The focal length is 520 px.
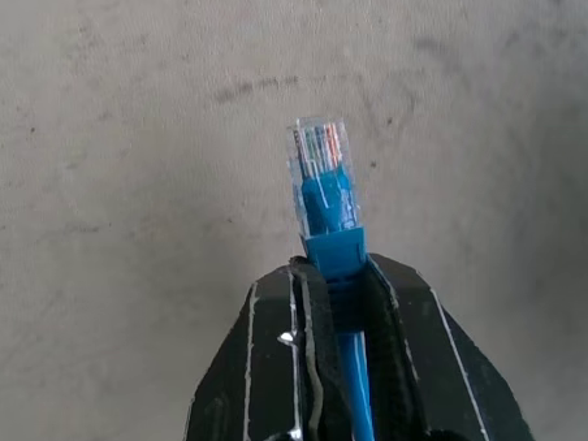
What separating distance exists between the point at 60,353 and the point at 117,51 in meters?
0.077

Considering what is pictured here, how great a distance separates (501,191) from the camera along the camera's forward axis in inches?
5.19

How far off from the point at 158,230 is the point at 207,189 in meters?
0.016

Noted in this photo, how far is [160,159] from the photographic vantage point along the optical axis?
127mm

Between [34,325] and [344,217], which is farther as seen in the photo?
[34,325]

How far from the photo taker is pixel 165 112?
12.7cm

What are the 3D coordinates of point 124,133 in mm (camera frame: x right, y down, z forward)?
(-42, -22, 126)

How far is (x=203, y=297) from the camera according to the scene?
0.417ft

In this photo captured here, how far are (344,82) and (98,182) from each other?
0.218ft

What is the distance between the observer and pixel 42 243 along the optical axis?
4.93 inches

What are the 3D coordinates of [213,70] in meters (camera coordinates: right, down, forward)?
(-0.020, -0.037, 0.127)

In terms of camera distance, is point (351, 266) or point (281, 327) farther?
point (351, 266)

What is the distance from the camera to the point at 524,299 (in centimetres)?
13.2

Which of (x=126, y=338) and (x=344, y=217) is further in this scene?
(x=126, y=338)

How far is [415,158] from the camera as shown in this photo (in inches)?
5.14

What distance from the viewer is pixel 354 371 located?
9.7cm

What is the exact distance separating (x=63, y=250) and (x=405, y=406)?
0.097 m
